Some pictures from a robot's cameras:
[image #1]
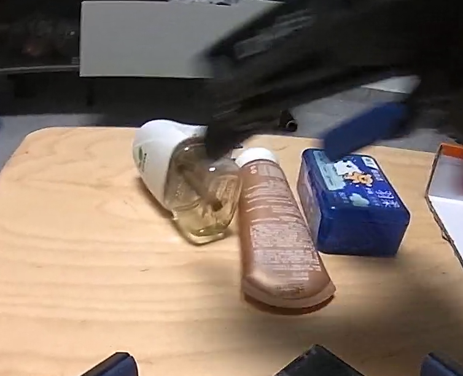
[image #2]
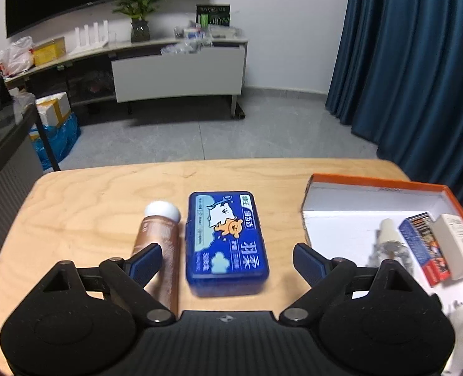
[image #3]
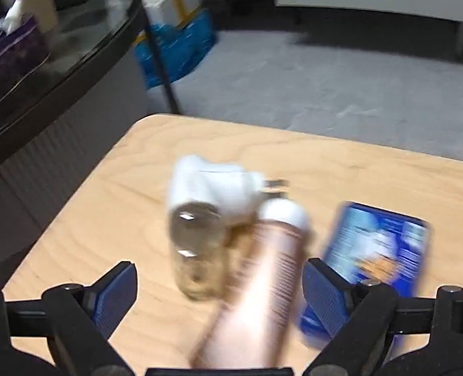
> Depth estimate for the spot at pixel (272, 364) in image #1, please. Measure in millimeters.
199 mm
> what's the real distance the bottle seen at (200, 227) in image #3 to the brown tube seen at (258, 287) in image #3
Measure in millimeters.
47 mm
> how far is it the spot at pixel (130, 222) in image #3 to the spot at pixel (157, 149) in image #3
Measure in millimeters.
80 mm
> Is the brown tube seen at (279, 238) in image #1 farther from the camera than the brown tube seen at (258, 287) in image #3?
Yes
